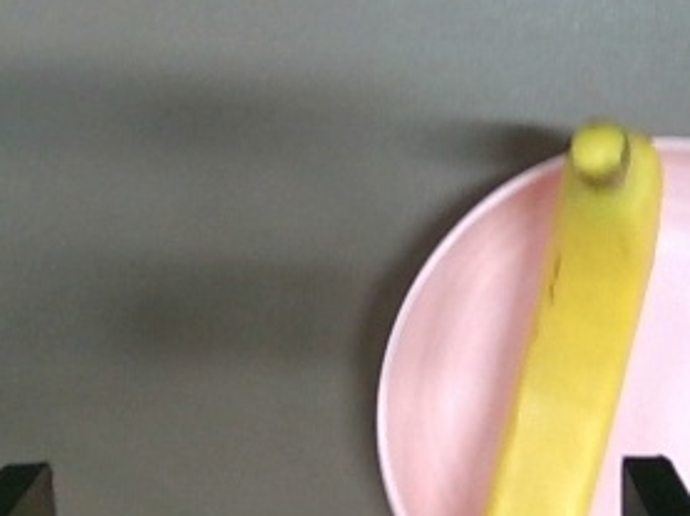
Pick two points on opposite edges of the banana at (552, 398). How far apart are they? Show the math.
Physical size ≈ 3.3 cm
Edges: (516, 390), (615, 413)
Size in the image = √((615 - 516)² + (413 - 390)²) = 102 px
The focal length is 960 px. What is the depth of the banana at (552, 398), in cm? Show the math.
Depth = focal length × physical size / size in the image = 960 × 3.3 / 102 = 31.1 cm
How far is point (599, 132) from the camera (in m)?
0.280
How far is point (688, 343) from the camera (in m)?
0.353
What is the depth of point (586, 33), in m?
0.354
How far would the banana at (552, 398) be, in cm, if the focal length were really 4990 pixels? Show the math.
Depth = focal length × physical size / size in the image = 4990 × 3.3 / 102 = 161.4 cm
